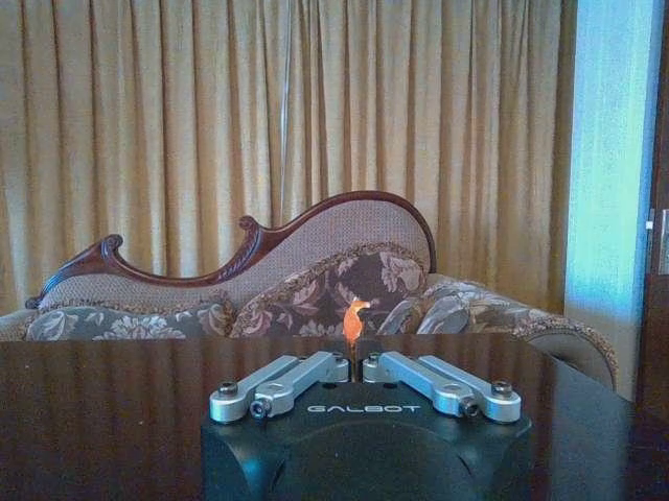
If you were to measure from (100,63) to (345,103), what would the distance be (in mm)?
1290

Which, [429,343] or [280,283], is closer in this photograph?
[429,343]

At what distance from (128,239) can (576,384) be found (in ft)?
7.177

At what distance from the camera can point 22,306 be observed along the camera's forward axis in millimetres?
2156

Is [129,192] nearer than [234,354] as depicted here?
No

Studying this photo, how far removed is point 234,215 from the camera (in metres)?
2.217

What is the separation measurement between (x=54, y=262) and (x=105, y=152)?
2.134ft

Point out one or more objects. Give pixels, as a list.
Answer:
- orange scrap [354,320]

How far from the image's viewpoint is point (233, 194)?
7.224 ft

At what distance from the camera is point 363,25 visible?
2.228 meters

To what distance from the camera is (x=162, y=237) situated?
2179 millimetres

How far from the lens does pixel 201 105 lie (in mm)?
2159

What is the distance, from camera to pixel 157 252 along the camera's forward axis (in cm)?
218.0

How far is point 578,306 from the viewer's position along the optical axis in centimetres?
190.4

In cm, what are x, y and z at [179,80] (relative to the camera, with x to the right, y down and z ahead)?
(-79.1, -90.4, 212.9)

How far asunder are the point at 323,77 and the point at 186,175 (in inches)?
35.82

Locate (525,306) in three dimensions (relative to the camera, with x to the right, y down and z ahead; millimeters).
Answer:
(530, 145, 1109)

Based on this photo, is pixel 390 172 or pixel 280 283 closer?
pixel 280 283
